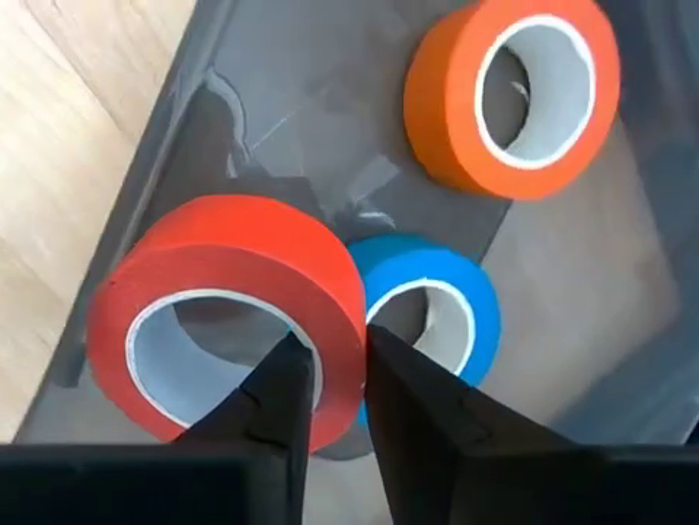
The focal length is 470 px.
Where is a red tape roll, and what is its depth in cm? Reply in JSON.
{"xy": [236, 248], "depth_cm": 9.1}
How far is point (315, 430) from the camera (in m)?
0.102
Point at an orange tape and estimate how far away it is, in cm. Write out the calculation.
Position in the image: (557, 34)
Edge pixels: (404, 99), (616, 99)
Span in pixels = 616 - 404 = 212 px
True span: about 6.7 cm
Depth = focal length * true span / span in pixels = 470 * 6.7 / 212 = 14.9 cm
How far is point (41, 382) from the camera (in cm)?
15.1
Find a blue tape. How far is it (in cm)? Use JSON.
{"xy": [398, 260], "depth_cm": 14.0}
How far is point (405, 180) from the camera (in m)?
0.165
